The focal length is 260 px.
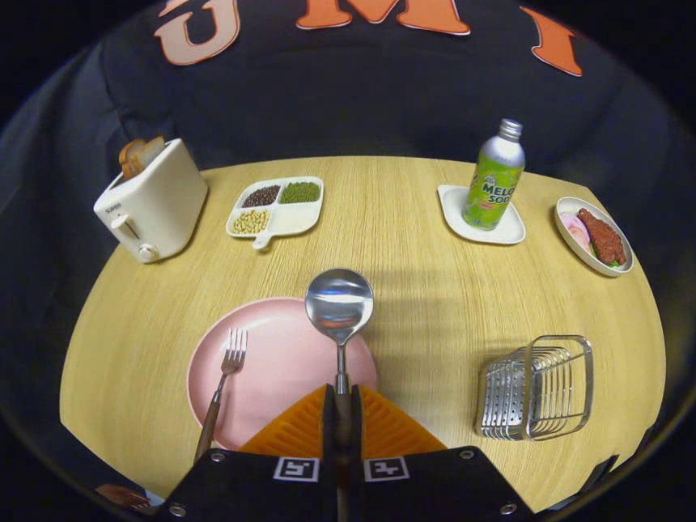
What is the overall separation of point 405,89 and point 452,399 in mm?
652

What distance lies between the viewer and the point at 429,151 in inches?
23.48

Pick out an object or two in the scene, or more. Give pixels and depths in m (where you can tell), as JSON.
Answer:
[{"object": "wire cutlery holder", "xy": [536, 388]}, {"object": "spoon", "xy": [339, 303], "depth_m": 0.157}]

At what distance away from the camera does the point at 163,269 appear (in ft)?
1.251

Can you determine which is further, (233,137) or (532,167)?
(233,137)

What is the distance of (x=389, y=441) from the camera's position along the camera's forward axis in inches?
3.03

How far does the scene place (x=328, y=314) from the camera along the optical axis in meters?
0.154

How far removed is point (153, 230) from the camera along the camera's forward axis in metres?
0.338

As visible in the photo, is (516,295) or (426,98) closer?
(516,295)

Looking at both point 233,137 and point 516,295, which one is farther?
point 233,137

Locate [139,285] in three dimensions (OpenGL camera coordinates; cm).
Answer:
(-36.6, -4.0, -36.0)

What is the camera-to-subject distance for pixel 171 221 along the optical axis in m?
0.360

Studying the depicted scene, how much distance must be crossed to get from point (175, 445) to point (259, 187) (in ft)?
1.694

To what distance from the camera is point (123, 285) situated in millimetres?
363

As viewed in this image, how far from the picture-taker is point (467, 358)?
0.252m

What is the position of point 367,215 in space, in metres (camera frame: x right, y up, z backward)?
(0.030, 0.084, -0.419)

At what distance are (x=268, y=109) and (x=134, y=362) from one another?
2.288 feet

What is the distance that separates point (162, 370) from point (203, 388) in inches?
3.62
